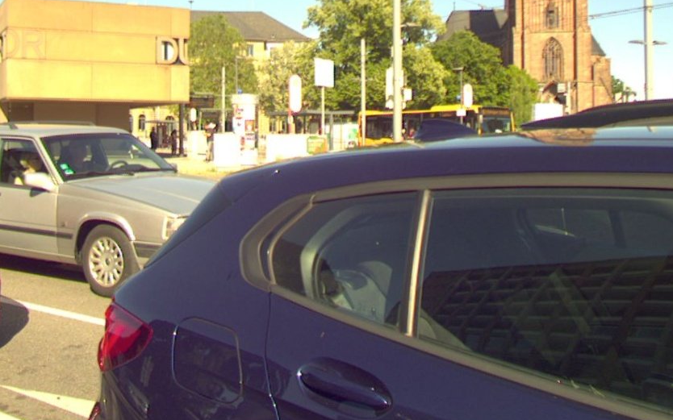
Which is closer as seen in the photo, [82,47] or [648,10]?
[648,10]

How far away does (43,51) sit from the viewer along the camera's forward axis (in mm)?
35908

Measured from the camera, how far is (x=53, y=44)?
36.1 m

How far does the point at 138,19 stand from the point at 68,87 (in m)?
4.84

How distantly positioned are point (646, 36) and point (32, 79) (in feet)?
85.3

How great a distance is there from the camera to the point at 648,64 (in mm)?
31583

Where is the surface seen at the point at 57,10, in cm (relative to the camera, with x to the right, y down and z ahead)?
(-1313, -911, 3608)

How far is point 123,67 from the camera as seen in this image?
125 feet

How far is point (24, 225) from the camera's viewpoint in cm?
706

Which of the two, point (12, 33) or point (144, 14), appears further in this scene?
point (144, 14)

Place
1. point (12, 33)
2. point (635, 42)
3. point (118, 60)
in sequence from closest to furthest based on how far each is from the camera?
point (635, 42) < point (12, 33) < point (118, 60)

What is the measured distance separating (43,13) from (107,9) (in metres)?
3.17

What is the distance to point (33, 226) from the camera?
277 inches

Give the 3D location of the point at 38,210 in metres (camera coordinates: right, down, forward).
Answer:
(-2.67, 0.01, 7.00)

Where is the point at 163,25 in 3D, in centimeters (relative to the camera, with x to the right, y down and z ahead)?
(-858, -897, 3883)

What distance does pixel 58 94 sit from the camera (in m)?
36.4

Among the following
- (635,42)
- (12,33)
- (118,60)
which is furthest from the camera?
(118,60)

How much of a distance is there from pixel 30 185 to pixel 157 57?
3243 cm

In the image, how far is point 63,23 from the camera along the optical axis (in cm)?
3627

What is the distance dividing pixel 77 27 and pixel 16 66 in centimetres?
348

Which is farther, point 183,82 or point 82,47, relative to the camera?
point 183,82

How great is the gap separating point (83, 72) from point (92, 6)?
3151mm

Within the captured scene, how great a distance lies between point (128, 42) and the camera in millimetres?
37982
